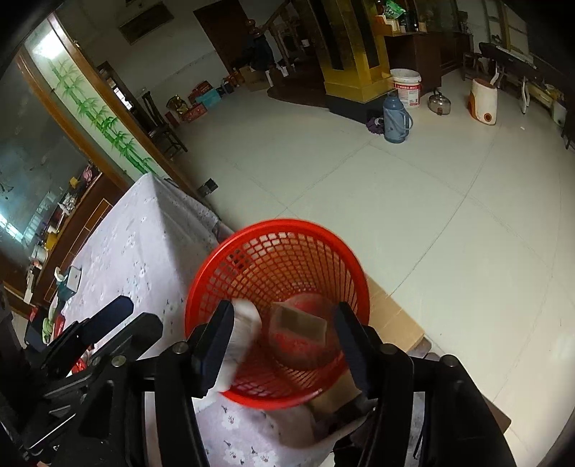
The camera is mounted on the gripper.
range to the point at x=275, y=129	1.96 m
the point at x=175, y=279 camera depth	0.32 m
the point at x=171, y=86 vs the point at x=104, y=198 nearer	the point at x=104, y=198
est. distance the point at x=157, y=96 to the point at x=104, y=198	3.68 m
viewer distance to the point at x=462, y=316	0.72 m
